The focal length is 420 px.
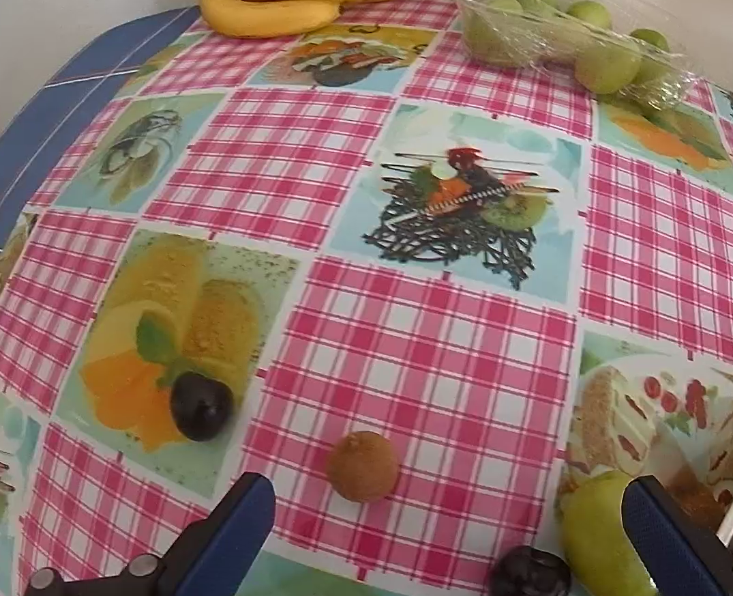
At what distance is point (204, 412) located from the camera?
0.15 meters

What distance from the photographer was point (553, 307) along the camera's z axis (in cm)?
17.1

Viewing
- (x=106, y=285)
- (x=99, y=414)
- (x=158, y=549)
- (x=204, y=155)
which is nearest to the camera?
(x=158, y=549)

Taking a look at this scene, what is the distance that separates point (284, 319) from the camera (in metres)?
0.18

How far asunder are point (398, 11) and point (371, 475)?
386mm

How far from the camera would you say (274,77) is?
10.97 inches

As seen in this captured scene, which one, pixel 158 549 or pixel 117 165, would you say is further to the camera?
pixel 117 165

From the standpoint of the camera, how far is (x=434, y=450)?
150 mm

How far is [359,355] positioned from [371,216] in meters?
0.07

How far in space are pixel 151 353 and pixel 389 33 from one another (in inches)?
11.74

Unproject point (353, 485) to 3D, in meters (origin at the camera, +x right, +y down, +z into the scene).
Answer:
(-0.006, 0.061, 0.128)

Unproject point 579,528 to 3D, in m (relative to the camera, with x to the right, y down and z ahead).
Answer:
(0.066, 0.073, 0.106)

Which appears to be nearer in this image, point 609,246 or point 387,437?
point 387,437

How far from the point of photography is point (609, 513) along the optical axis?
0.10m

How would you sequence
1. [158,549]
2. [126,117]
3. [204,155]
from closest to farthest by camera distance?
[158,549]
[204,155]
[126,117]

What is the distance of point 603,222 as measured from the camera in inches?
7.51

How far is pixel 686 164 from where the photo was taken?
0.21 meters

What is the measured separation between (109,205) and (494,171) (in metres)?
0.24

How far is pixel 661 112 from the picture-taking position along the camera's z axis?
240mm

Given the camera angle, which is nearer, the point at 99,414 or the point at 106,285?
the point at 99,414

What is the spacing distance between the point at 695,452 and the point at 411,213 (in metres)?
0.18

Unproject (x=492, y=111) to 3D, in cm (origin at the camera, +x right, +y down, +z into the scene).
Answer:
(7.3, -11.8, 23.4)

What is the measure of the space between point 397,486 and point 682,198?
228 millimetres
